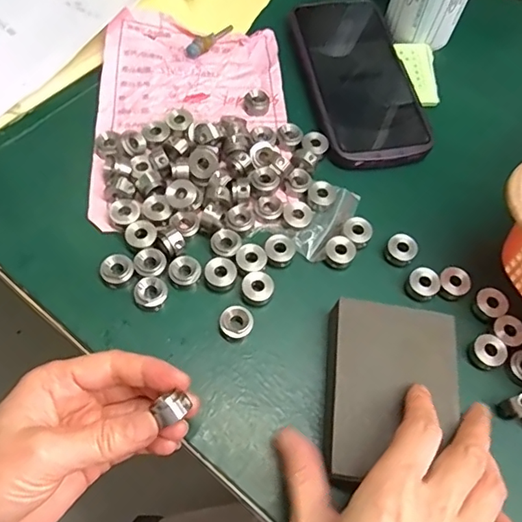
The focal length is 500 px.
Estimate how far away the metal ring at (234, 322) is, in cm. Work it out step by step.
Edges: (236, 305), (236, 340)
Physical span ≈ 2.1 cm
Span in the image = 340 − 305 = 35 px
Depth = focal length × physical span ÷ span in the image = 500 × 2.1 ÷ 35 = 30.0 cm
